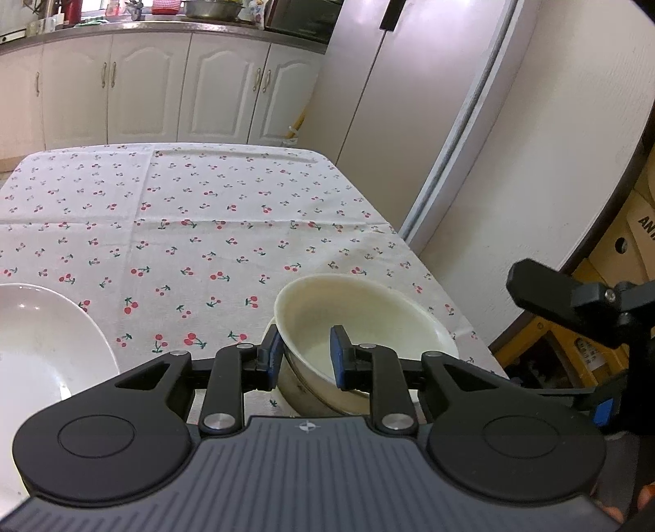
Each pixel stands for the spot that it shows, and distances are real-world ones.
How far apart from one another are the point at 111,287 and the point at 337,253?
0.713 ft

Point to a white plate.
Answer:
(45, 348)

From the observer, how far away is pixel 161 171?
1.125 feet

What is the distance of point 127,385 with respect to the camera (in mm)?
70

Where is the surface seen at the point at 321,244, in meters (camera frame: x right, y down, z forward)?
(0.003, -0.020, 0.326)

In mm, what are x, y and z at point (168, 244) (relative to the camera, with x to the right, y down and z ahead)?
(-136, -17, 256)

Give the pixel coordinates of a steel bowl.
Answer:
(303, 389)

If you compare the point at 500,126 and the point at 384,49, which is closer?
the point at 500,126

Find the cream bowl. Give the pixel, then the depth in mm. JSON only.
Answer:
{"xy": [360, 323], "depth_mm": 177}

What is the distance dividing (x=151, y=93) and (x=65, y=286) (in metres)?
1.269

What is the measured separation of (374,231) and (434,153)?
11.75 inches

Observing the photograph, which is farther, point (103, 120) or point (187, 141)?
point (187, 141)

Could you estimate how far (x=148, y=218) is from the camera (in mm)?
271

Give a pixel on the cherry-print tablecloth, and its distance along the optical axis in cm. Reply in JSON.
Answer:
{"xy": [205, 229], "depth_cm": 28.7}

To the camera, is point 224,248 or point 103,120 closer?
point 224,248

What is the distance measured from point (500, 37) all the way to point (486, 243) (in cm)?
29.1

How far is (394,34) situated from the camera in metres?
0.625

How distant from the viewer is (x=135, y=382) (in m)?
0.073

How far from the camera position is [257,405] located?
6.89 inches

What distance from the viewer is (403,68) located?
0.618m

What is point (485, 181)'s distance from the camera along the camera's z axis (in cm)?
37.4
